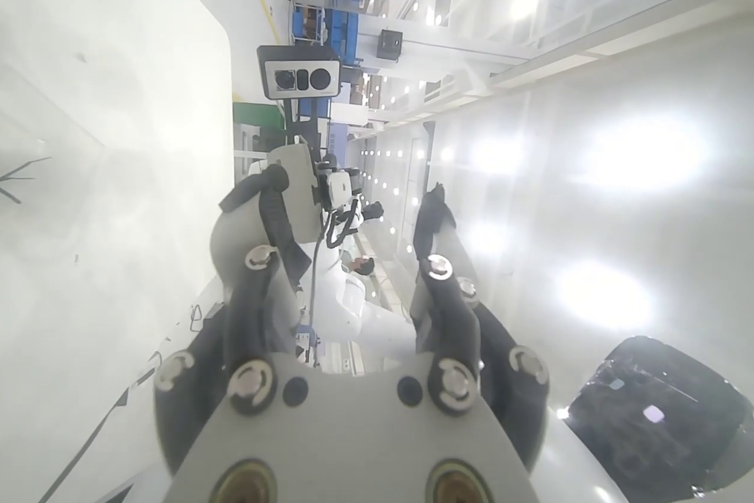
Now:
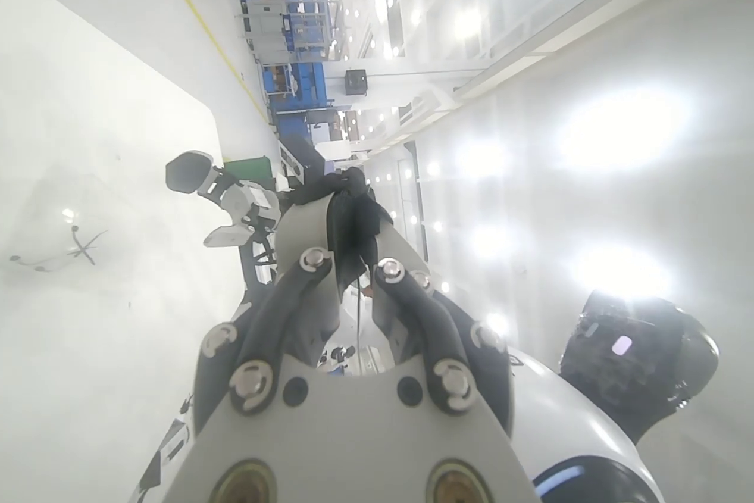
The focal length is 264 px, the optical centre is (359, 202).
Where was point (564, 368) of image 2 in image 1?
[573, 417]
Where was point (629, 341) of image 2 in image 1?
[661, 412]
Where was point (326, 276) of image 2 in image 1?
moved
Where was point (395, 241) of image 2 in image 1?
moved
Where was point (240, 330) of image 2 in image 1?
moved
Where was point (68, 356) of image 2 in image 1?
out of view
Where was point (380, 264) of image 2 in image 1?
moved
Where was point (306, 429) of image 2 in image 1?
on the gripper
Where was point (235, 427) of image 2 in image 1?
on the gripper
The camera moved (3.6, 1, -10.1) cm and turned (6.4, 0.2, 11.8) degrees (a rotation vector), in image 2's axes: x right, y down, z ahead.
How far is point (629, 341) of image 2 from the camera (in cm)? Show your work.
Same point in image 1: (661, 412)
Lens distortion: small
Corrected for the turn = (661, 412) rotated by (-6.4, -0.2, -11.8) degrees = (728, 388)
Shift in x = 728 - 629 = 99 px
Pixels from centre = 728 - 359 = 369 px
Depth = (focal length × move right - pixels from centre × move ahead) / shift = (264 × 3.6 - 369 × (-10.1)) / 99 = (950.4 - (-3726.9)) / 99 = 4677.3 / 99 = 47.2 cm
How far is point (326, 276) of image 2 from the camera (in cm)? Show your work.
Same point in image 1: it moved, so can't triangulate
Depth by eye ≈ 8.9 cm
